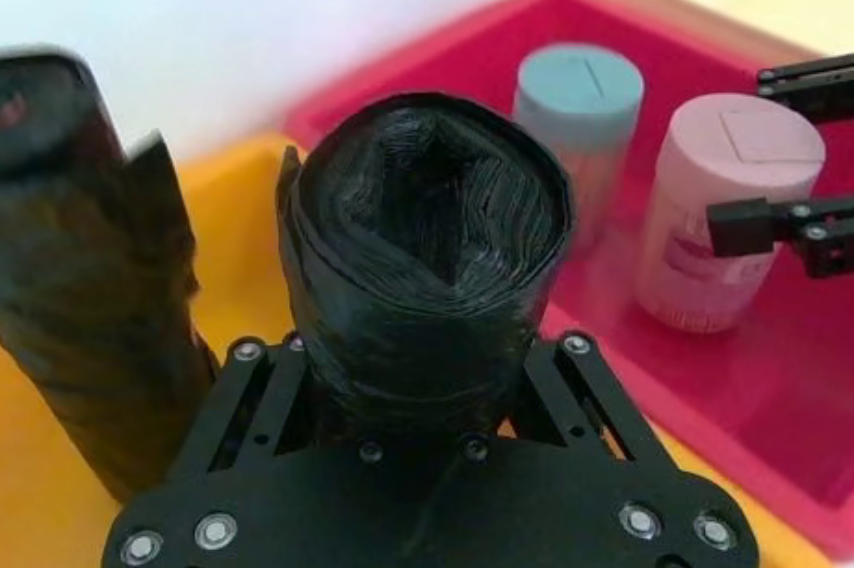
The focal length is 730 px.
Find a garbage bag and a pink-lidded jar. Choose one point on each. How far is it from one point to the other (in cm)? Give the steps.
Garbage bag: pixel (58, 234), depth ≈ 14.6 cm
Pink-lidded jar: pixel (734, 145), depth ≈ 24.8 cm
Difference across the image ≈ 18.6 cm
Depth difference = 24.8 − 14.6 = 10.2 cm
Total distance = √(difference across the image² + depth difference²) = √(18.6² + 10.2²) = 21.2 cm
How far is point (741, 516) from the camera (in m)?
0.103
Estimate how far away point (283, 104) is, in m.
0.312
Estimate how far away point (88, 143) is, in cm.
15.1
